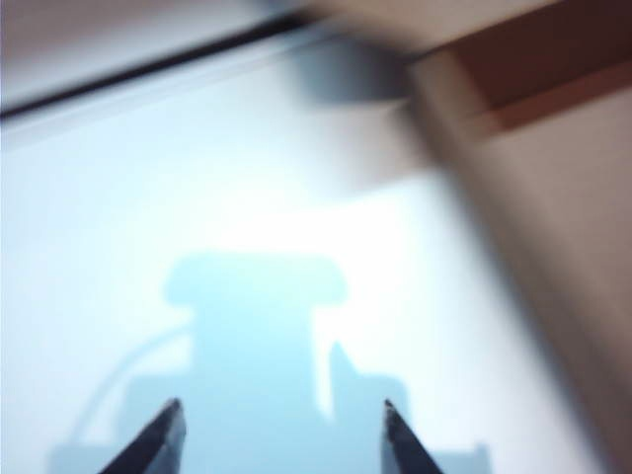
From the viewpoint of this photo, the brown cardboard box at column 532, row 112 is 23.1cm away.
